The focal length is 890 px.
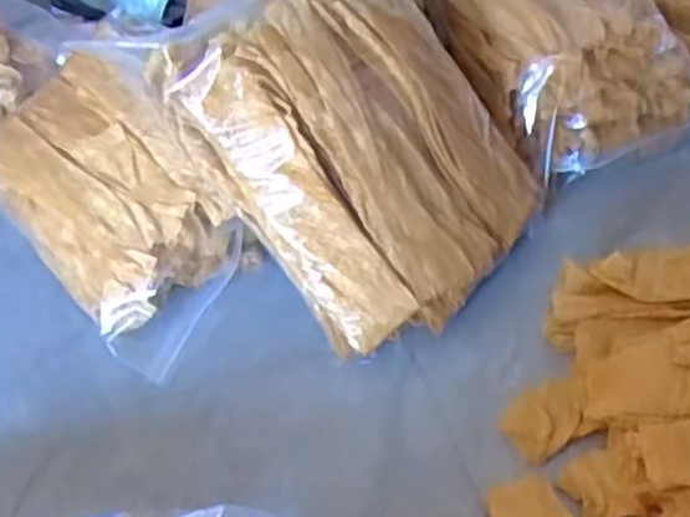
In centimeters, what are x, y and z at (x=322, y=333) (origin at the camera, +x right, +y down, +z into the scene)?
(-2.5, 8.6, 102.2)

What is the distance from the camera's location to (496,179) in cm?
104.4

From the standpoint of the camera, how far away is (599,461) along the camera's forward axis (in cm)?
86.7

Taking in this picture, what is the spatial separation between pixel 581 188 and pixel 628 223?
74mm

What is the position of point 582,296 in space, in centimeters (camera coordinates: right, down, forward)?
(26.1, 4.2, 98.0)

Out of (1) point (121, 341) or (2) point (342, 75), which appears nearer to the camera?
(2) point (342, 75)

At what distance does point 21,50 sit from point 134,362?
551 millimetres

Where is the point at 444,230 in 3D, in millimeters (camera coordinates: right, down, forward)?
(110, -31, 983)

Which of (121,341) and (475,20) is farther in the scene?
(475,20)

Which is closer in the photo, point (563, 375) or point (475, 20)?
point (563, 375)

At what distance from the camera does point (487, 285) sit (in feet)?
3.463

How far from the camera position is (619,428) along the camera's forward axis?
0.868 metres

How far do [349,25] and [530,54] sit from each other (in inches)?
10.77

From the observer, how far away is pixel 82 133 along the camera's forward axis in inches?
42.69

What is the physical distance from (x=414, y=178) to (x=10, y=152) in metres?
0.511

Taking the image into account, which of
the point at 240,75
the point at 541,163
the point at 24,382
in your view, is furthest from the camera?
the point at 541,163

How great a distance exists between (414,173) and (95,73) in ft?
1.454

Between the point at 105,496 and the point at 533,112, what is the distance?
66.9 centimetres

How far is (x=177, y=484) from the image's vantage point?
36.60 inches

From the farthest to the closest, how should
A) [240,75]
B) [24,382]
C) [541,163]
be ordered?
[541,163]
[24,382]
[240,75]

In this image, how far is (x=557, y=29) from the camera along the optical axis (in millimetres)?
1095

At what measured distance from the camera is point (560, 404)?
3.050 ft

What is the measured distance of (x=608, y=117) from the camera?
112.9 cm
